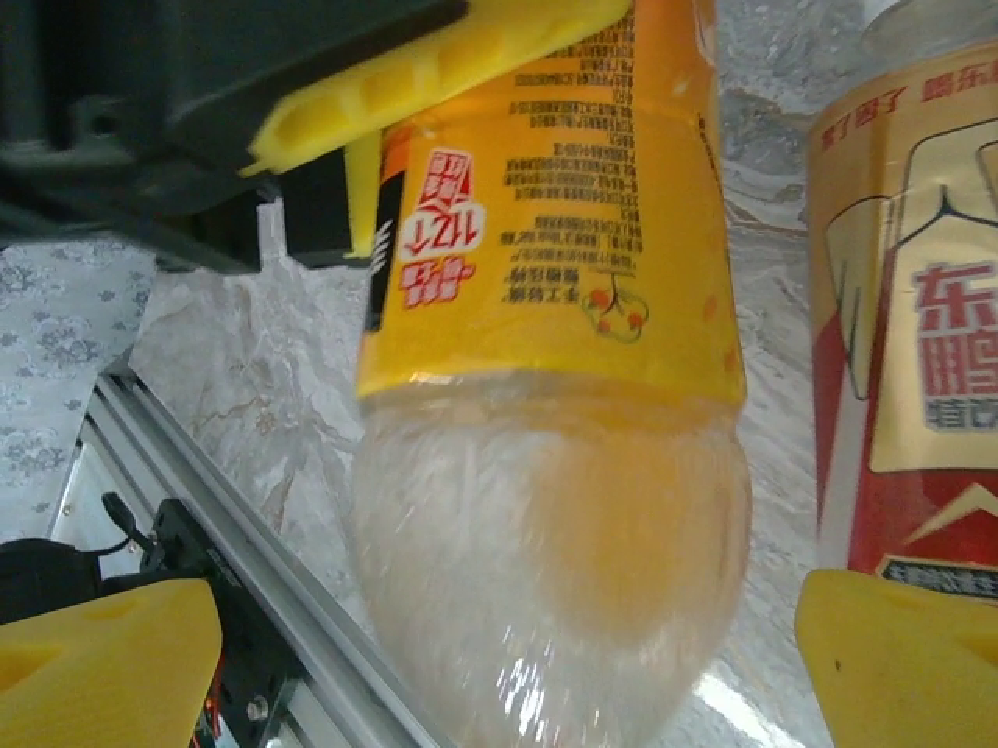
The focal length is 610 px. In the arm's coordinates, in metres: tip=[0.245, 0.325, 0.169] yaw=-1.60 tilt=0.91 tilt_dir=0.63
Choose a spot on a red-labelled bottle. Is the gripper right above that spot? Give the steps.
Red-labelled bottle: at (913, 312)
Where the gripper would land: (508, 605)
Error right in the picture ≈ 0.053 m
Error up in the picture ≈ 0.058 m
Picture right, in the arm's axes = (cos(yaw), sin(yaw)) = (cos(-1.60), sin(-1.60)) = (-0.029, -1.000)
Picture up, in the arm's axes = (-sin(yaw), cos(yaw)) = (1.000, -0.029)
Move = error right · picture right + error up · picture up = 0.053 · (-0.029, -1.000) + 0.058 · (1.000, -0.029) = (0.056, -0.055) m
New position = tip + move = (0.245, 0.325) + (0.056, -0.055) = (0.301, 0.270) m
Distance to move = √(0.056² + (-0.055)²) = 0.078 m
Lined up (within 0.02 m)? 0.078 ≥ 0.02, so no
